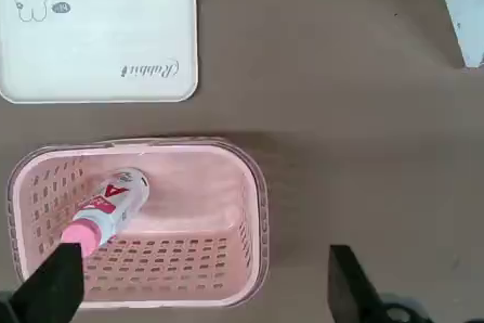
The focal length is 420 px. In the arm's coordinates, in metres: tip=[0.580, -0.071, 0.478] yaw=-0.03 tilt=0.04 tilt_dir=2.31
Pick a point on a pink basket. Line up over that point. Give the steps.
Pink basket: at (175, 300)
Where the gripper would land: (238, 115)
Error right in the picture ≈ -0.072 m
Error up in the picture ≈ -0.203 m
Picture right, in the arm's axes = (cos(yaw), sin(yaw)) = (cos(-0.03), sin(-0.03)) = (1.000, -0.030)
Picture up, in the arm's axes = (-sin(yaw), cos(yaw)) = (0.030, 1.000)
Move = error right · picture right + error up · picture up = -0.072 · (1.000, -0.030) + (-0.203) · (0.030, 1.000) = (-0.078, -0.201) m
Goal = tip + move = (0.580, -0.071) + (-0.078, -0.201) = (0.502, -0.272) m
Distance to move = √((-0.078)² + (-0.201)²) = 0.216 m
Lined up already (within 0.02 m)? 0.216 ≥ 0.02, so no
